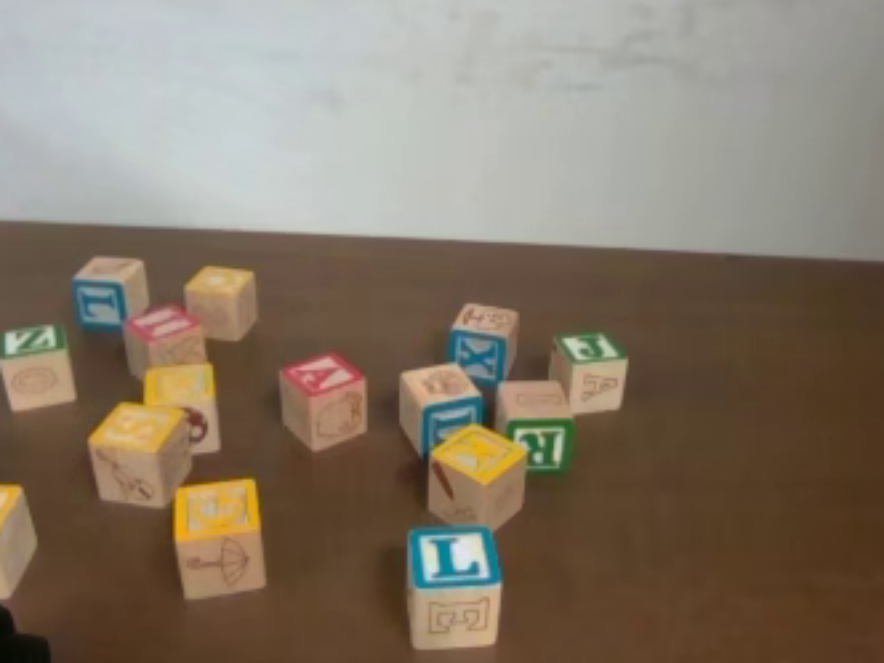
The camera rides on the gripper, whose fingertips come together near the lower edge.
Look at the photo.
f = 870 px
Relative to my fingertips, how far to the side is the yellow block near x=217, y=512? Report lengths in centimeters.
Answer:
Left 8.8 cm
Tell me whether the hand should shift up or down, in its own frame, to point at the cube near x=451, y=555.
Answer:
Down
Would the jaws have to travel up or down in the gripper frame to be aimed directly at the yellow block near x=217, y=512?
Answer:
Down
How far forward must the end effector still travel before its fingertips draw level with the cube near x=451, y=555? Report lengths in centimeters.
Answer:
Approximately 17.7 cm
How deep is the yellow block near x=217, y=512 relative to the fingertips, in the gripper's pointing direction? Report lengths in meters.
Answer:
Approximately 0.195 m
